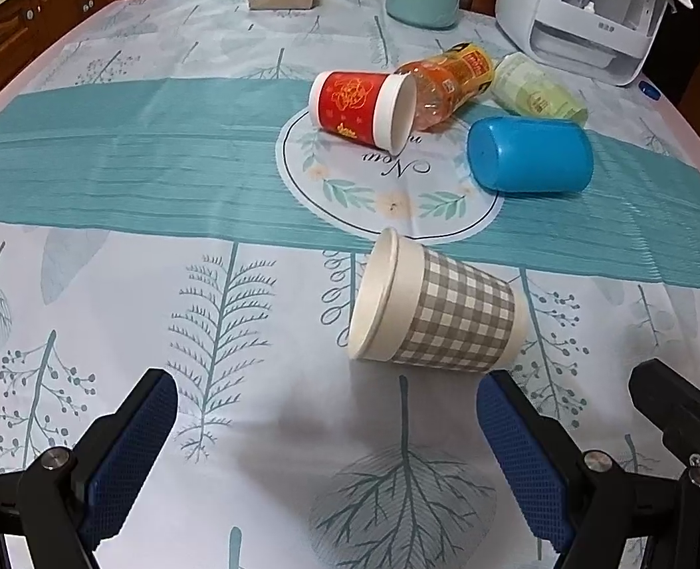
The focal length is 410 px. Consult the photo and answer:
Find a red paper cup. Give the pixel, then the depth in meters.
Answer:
(365, 108), 0.295 meters

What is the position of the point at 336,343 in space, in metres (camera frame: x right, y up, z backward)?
(-0.008, -0.034, -0.238)

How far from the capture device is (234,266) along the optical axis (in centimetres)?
25.8

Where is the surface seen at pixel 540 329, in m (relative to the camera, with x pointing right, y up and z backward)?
(0.131, -0.032, -0.259)

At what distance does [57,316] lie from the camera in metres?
0.220

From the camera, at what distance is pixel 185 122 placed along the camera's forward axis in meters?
0.340

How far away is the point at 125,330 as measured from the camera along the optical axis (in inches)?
8.81

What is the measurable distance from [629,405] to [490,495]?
0.128 metres

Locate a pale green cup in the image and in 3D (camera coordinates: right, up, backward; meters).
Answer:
[541,90], at (0.200, 0.195, -0.352)

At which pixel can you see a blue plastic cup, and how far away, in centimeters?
(531, 154), 29.1 centimeters

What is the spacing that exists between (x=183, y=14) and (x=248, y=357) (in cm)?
57.9

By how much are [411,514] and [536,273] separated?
0.191 m

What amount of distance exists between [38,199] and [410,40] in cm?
49.4

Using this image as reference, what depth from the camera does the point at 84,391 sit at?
198 mm

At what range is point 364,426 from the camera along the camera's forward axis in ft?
0.694

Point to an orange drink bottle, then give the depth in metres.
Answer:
[448, 83], 0.323 metres

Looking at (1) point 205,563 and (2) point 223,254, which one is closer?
(1) point 205,563

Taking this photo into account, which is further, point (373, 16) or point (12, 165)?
point (373, 16)

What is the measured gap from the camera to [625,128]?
0.446 metres

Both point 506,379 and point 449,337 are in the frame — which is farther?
point 449,337

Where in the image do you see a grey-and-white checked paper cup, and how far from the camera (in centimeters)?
(441, 309), 18.9 centimeters

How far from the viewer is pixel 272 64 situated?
41.3cm

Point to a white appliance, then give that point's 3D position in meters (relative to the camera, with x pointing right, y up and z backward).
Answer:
(584, 6), at (0.353, 0.394, -0.420)
